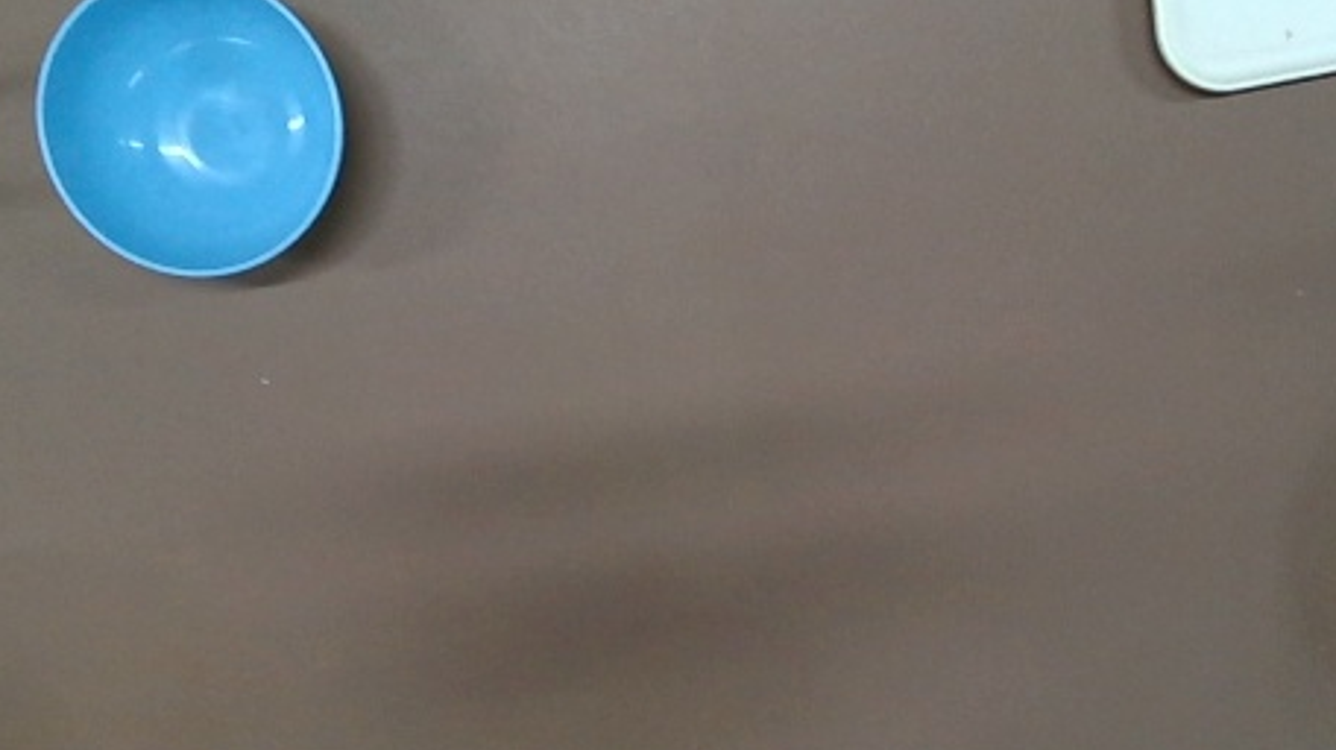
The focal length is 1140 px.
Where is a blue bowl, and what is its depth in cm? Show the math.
Pixel: (191, 112)
Endpoints: (39, 121), (341, 121)
Apparent span = 341 - 39 = 302 px
Real span ~ 13.1 cm
Depth = focal length * real span / apparent span = 1140 * 13.1 / 302 = 49.5 cm
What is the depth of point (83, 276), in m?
0.563
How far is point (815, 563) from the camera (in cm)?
59.2
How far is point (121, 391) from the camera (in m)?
0.573
